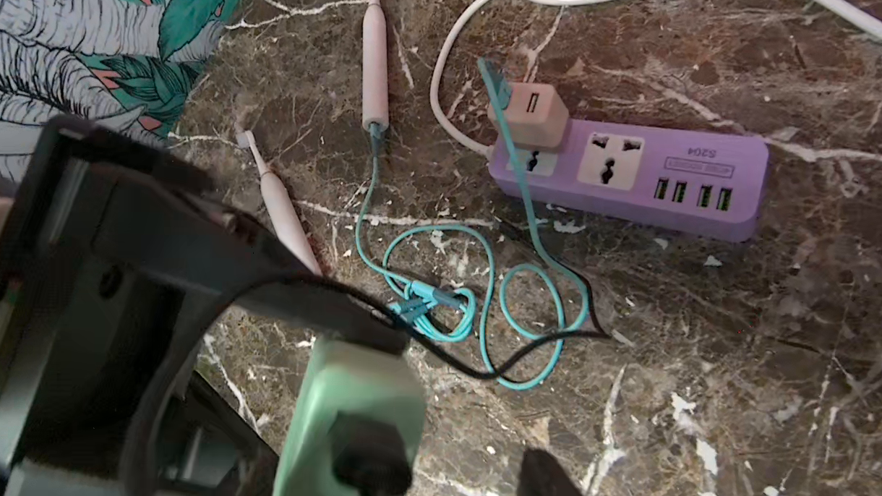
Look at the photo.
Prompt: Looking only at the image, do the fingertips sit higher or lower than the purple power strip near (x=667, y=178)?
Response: Lower

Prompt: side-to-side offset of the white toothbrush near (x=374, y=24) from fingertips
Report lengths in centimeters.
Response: Left 1.9 centimeters

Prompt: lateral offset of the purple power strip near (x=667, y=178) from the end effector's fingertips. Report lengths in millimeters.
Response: Right 163 millimeters

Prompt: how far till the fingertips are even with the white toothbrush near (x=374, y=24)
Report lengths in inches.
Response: About 17.6 inches

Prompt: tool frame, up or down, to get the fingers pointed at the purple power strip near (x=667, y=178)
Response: Down

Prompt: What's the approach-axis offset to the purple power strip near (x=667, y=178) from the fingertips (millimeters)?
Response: About 200 millimeters

